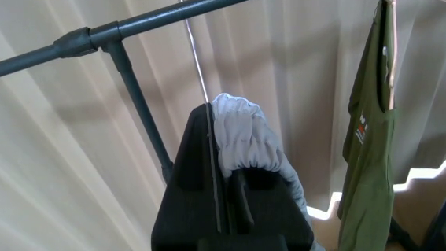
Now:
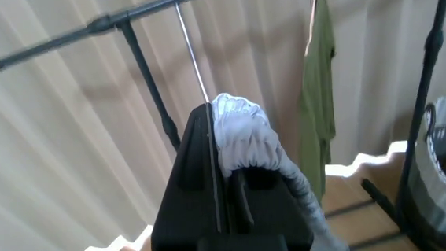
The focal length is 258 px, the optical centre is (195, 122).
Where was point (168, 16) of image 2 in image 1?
[174, 28]
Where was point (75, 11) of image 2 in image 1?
[48, 17]
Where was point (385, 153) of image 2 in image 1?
[405, 183]
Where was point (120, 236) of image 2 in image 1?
out of view
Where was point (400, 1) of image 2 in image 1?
out of view
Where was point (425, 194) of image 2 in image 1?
out of view
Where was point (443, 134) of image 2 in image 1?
out of view
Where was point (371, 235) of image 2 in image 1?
out of view
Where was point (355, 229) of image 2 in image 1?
out of view
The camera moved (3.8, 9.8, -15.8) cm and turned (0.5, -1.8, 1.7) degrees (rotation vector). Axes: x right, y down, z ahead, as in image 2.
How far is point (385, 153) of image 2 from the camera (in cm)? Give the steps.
Match in image 1: (405, 183)
Lens distortion: small
With the camera's turn undone = (405, 183) rotated by (-0.5, 1.8, -1.7) degrees = (421, 180)
Parallax in x = 421 - 385 = 36 px
Pixels from centre = 421 - 195 = 226 px
Depth = (focal length * move right - pixels from centre * move ahead) / parallax = (258 * 3.8 - 226 * (-15.8)) / 36 = (980.4 - (-3570.8)) / 36 = 4551.2 / 36 = 126.4 cm
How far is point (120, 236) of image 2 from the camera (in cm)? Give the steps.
Match in image 1: out of view, so can't triangulate
Depth by eye ~ 125.8 cm
